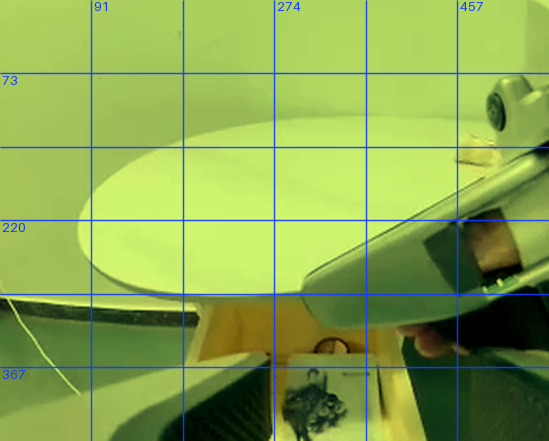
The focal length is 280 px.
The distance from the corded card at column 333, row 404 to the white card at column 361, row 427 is 42 millimeters.
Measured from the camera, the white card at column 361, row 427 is 265 millimeters away.
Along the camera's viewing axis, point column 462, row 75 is 552 millimeters out.
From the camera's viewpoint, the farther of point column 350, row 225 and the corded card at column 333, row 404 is the corded card at column 333, row 404.
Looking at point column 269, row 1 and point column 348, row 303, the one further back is point column 269, row 1.
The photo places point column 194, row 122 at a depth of 721 millimeters.
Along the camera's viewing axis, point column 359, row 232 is 217 millimeters out.
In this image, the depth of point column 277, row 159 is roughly 399 millimeters.
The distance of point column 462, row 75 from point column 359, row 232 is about 641 millimeters.
